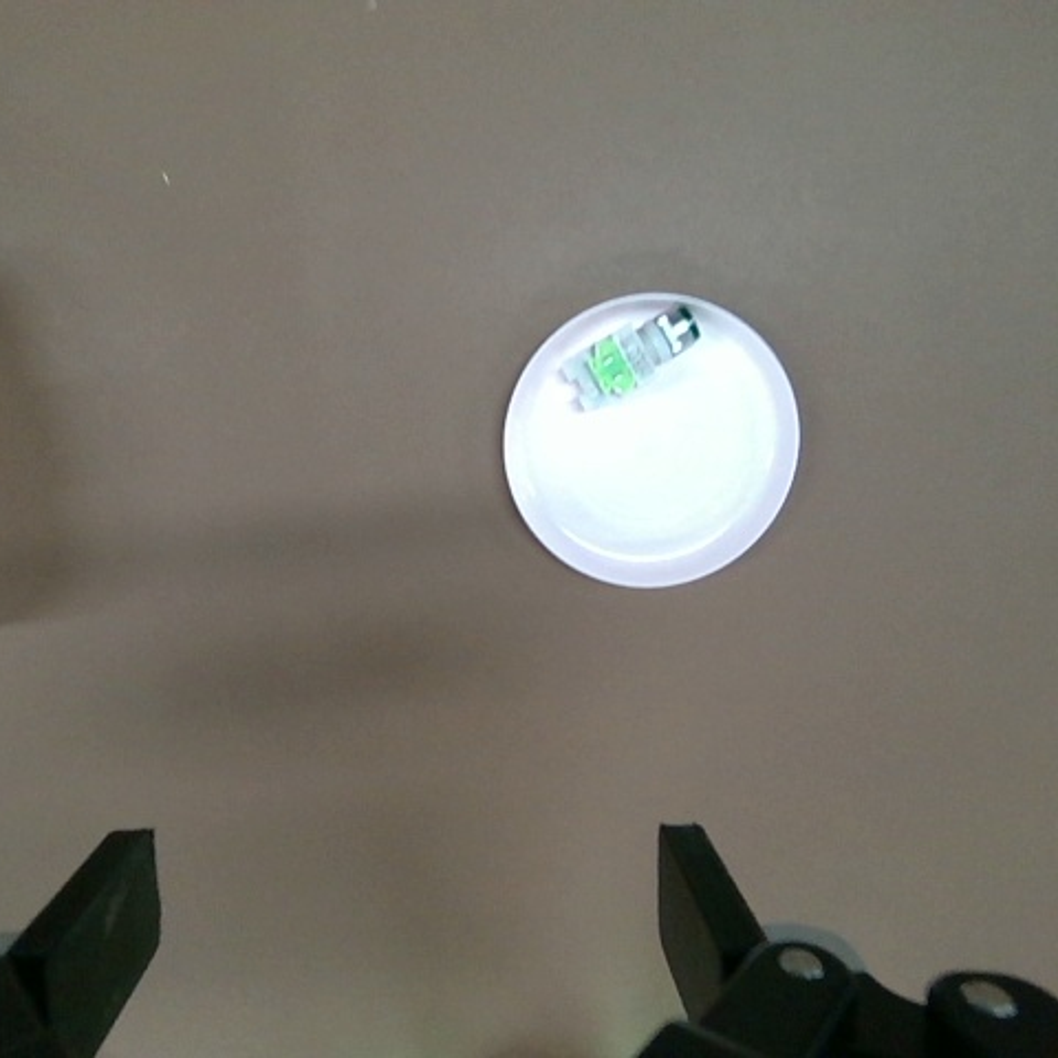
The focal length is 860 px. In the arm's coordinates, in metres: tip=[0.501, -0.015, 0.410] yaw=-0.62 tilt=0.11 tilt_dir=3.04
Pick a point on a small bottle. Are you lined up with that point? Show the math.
Small bottle: pixel (618, 364)
Where the gripper would land: (498, 518)
Offset right in the image ≈ 0.075 m
Offset up in the image ≈ 0.099 m
Image right, in the arm's axes = (cos(yaw), sin(yaw)) = (cos(-0.62), sin(-0.62)) = (0.814, -0.581)
Image up, in the arm's axes = (-sin(yaw), cos(yaw)) = (0.581, 0.814)
Move = offset right * image right + offset up * image up = 0.075 * (0.814, -0.581) + 0.099 * (0.581, 0.814) = (0.119, 0.037) m
New position = tip + move = (0.501, -0.015) + (0.119, 0.037) = (0.620, 0.022) m
Length of the move = sqrt(0.119^2 + 0.037^2) = 0.125 m
Lined up (within 0.02 m)? 0.125 >= 0.02, so no
